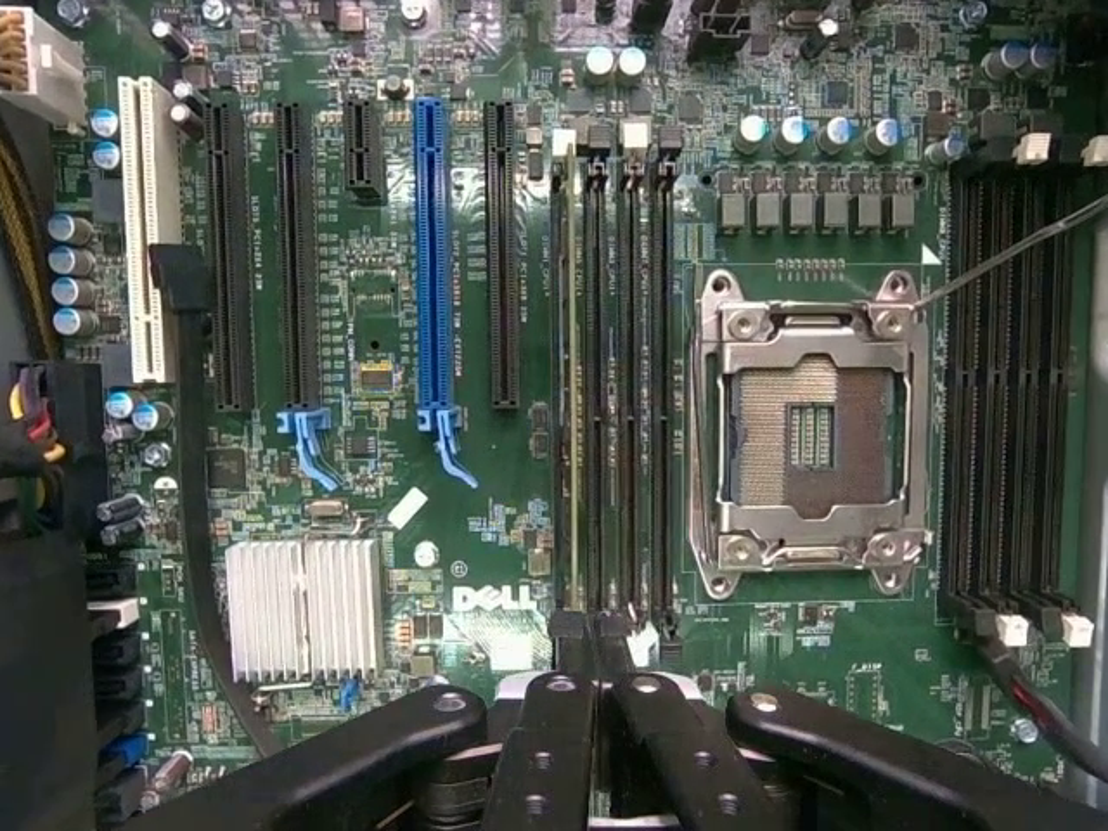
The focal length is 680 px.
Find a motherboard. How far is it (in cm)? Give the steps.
Position in the image: (579, 328)
Edges: (106, 393), (1082, 389)
Span in pixels = sqrt((1082 - 106)^2 + (393 - 389)^2) = 976 px
True span: about 30.8 cm
Distance from the camera = focal length * true span / span in pixels = 680 * 30.8 / 976 = 21.5 cm
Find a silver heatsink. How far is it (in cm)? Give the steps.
Position in the image: (302, 598)
Edges: (229, 612), (380, 605)
Span in pixels = sqrt((380 - 229)^2 + (612 - 605)^2) = 151 px
True span: about 4.5 cm
Distance from the camera = focal length * true span / span in pixels = 680 * 4.5 / 151 = 20.3 cm
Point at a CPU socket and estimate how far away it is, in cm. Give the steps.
Position in the image: (809, 419)
Edges: (808, 303), (808, 570)
Span in pixels = 570 - 303 = 267 px
True span: about 8.3 cm
Distance from the camera = focal length * true span / span in pixels = 680 * 8.3 / 267 = 21.1 cm
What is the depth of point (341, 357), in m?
0.21
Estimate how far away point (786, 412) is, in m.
0.21
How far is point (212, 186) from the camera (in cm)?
19.9
